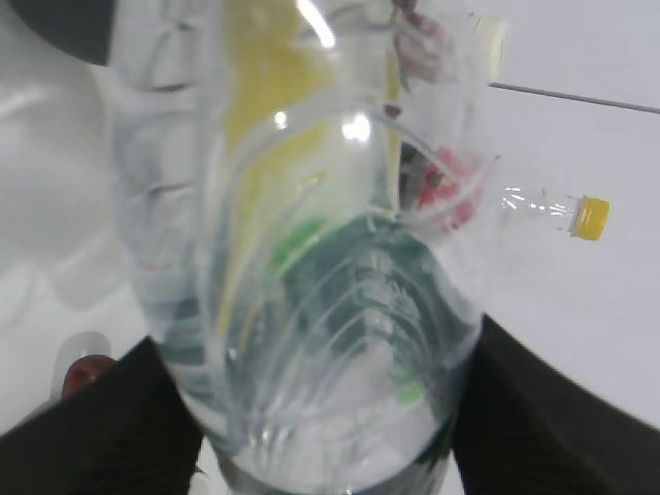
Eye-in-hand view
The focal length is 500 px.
Based on this photo, what's the distance between the point at 551,220 and the point at 140,460 (mm)?

369

Based on this photo, what's the distance between the point at 8,231 and the point at 609,443 (mm)?

277

Based on this photo, what's the distance between the point at 628,186 and the point at 106,473 (mm)?

529

Which one is less deep in the scene, the point at 628,186 or the point at 140,460?

point at 140,460

Judging by depth only, is the point at 609,443 nearer to the viewer than the point at 551,220? Answer yes or no.

yes

How far is the point at 106,473 from where the picture was taken (mm)?

63

If you measured from the camera, how much farther would the point at 8,231 be than the point at 123,456 (mm)?

188

